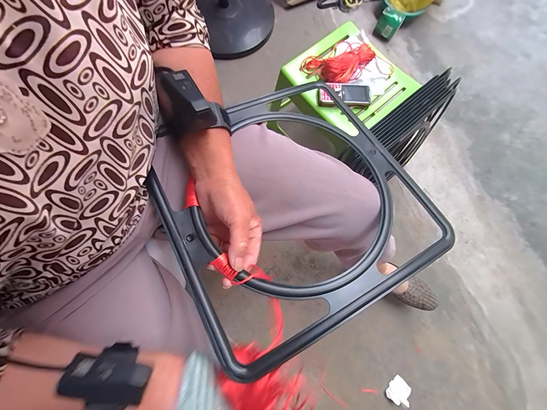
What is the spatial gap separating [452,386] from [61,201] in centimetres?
99.6

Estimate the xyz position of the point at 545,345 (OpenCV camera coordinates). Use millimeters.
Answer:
(839, 434, 732)

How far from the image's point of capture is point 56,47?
157 mm

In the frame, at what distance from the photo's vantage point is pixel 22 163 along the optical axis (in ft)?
0.55

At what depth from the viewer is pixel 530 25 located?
1.01m

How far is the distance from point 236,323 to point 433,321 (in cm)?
58.8

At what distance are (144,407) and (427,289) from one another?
0.69 metres

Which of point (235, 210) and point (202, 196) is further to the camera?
point (202, 196)

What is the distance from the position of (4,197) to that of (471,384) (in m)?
1.06

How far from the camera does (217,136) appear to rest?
0.941 feet

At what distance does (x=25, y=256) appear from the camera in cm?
21.6

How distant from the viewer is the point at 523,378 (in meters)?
0.70

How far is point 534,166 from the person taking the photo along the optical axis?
0.84 meters

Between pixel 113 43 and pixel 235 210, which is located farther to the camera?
pixel 235 210

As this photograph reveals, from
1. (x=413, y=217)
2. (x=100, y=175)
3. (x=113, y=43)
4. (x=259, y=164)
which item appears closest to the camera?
(x=113, y=43)

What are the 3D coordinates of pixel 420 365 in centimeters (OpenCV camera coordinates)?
(42.6, 46.6, 69.0)

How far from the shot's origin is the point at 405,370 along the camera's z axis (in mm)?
686

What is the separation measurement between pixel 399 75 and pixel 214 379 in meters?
0.77

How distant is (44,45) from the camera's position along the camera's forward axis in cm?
15.3

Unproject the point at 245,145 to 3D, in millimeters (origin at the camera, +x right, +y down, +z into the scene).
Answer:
(-39, -83, 333)

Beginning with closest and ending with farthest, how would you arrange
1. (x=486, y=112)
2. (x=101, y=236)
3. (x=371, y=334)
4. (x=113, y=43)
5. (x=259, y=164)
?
(x=113, y=43) < (x=101, y=236) < (x=259, y=164) < (x=371, y=334) < (x=486, y=112)

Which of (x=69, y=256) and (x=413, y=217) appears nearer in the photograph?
(x=69, y=256)

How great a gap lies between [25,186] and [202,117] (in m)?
0.15
